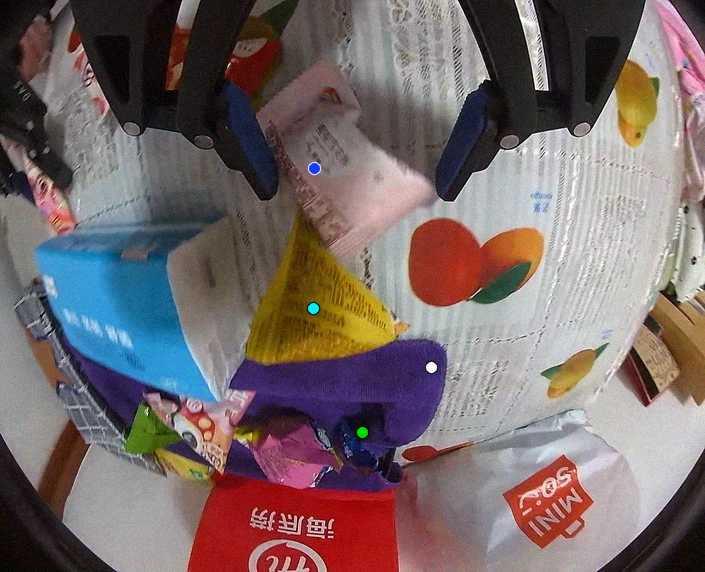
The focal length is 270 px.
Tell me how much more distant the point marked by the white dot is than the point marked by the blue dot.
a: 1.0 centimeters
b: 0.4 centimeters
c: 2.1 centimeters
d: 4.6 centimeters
d

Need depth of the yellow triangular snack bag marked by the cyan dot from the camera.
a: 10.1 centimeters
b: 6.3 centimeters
a

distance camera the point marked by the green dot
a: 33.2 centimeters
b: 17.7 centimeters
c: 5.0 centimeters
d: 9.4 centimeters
b

